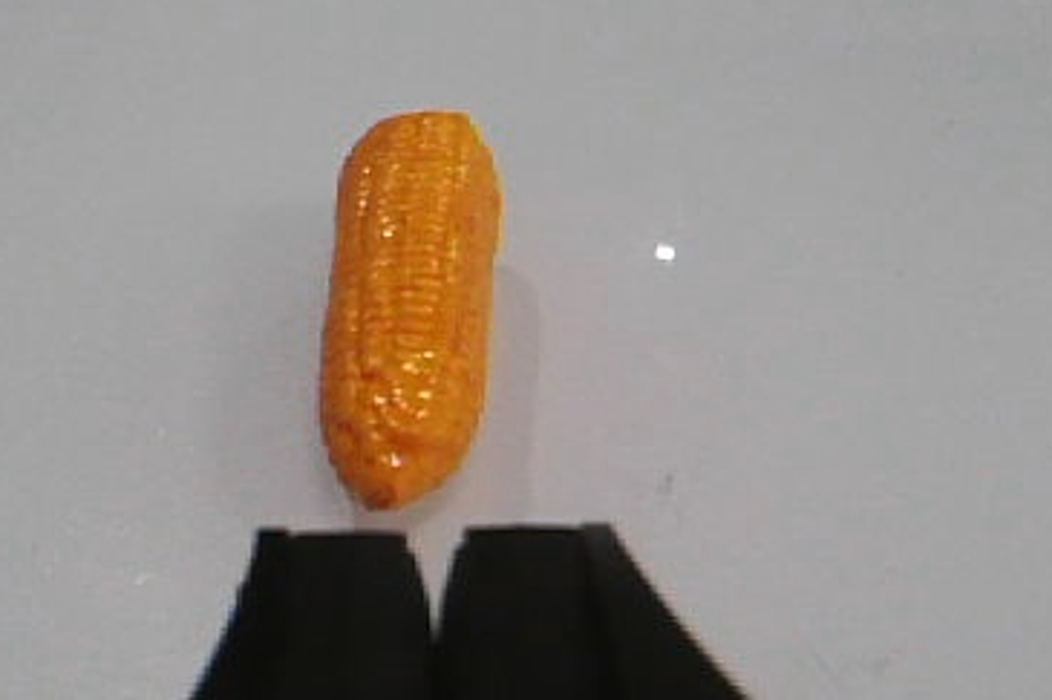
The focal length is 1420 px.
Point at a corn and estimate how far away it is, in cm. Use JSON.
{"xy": [419, 191], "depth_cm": 36.0}
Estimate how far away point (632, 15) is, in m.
0.531
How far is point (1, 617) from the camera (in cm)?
31.5
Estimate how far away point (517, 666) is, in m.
0.094
